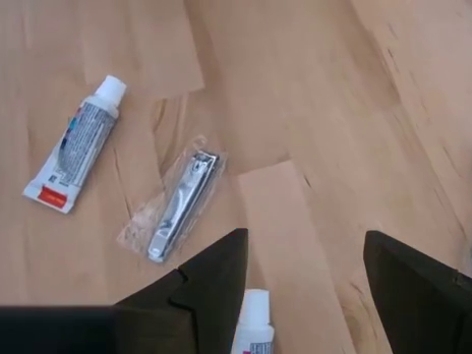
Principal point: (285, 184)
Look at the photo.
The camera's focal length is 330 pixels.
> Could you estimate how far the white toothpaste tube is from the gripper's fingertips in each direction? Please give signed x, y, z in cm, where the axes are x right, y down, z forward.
(-15.6, -5.0, 11.8)
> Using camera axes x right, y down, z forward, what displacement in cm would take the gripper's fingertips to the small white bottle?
(-2.5, 6.5, 6.9)
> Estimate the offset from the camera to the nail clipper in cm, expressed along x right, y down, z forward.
(-7.0, 1.5, 21.8)
